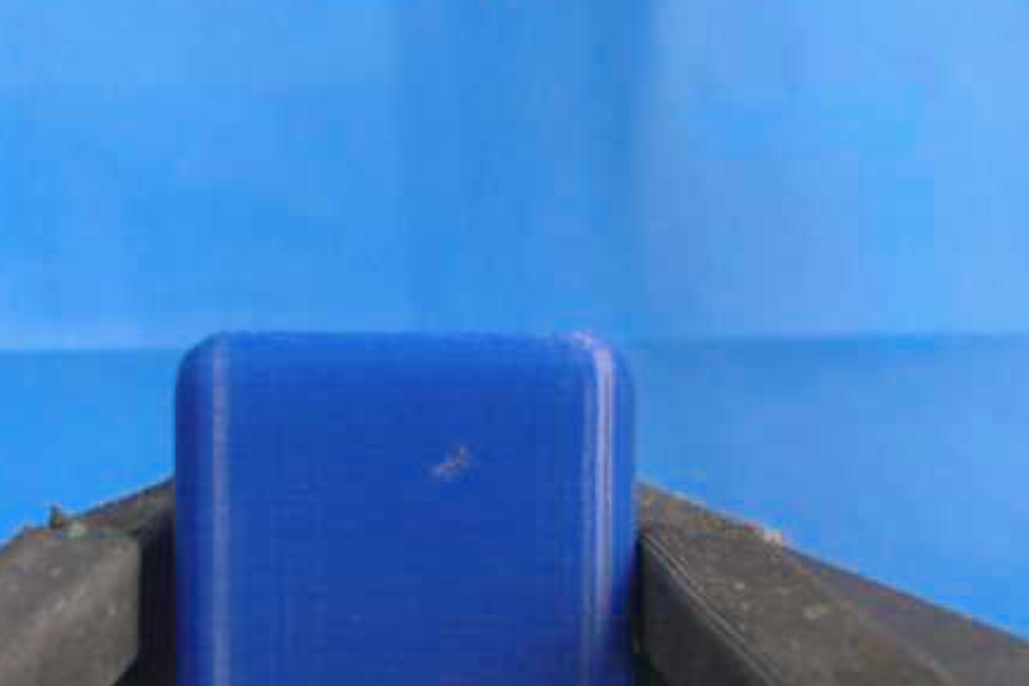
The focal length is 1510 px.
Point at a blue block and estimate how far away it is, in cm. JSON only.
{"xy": [404, 566], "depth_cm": 13.5}
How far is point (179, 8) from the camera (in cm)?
39.5
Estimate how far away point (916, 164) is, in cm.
39.9
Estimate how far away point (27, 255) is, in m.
0.39
